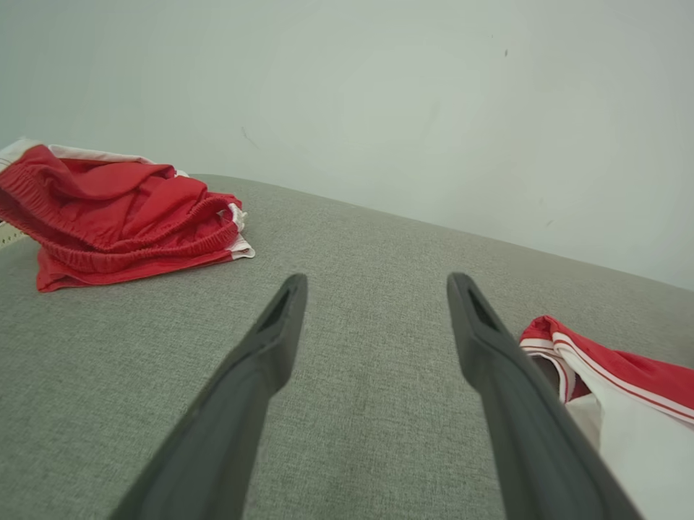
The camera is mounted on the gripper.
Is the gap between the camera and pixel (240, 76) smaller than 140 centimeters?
yes

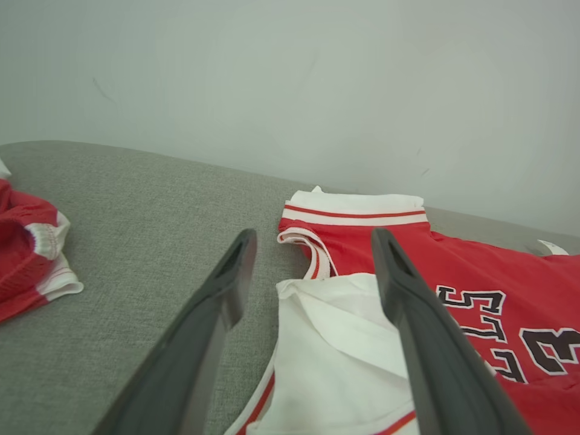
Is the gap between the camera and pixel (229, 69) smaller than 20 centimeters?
no

